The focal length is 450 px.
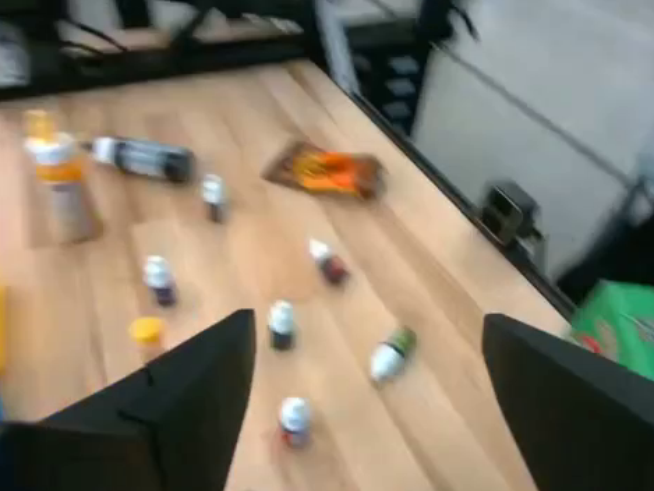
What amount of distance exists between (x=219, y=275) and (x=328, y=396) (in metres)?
0.144

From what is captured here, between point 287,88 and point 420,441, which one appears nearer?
point 420,441

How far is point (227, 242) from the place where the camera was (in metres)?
0.424

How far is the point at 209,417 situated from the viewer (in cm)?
7.7

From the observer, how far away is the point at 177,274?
393mm

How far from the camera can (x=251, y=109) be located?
593mm

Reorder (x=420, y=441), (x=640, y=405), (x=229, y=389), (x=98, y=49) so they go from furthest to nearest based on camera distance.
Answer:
(x=98, y=49) > (x=420, y=441) > (x=229, y=389) > (x=640, y=405)

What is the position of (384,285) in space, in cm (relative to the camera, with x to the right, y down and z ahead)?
(5.1, 3.5, 40.2)

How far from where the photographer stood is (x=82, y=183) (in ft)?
1.254

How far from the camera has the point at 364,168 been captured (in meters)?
0.479

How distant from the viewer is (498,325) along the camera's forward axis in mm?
99

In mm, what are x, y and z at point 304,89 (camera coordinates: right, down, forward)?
(-31, -220, 640)

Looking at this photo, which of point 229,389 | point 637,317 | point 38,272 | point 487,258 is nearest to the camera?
point 229,389

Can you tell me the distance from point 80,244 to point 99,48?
0.372 meters

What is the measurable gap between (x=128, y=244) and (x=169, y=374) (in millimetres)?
373

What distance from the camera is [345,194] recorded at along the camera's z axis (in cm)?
48.6

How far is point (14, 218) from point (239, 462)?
1.044 ft

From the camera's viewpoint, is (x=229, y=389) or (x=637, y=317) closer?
(x=229, y=389)

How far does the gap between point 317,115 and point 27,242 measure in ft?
1.183

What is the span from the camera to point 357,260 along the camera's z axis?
0.421m

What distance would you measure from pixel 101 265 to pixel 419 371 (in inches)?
11.11

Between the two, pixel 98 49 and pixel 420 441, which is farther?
pixel 98 49

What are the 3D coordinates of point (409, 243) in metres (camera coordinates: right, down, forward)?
(0.080, -0.002, 0.442)
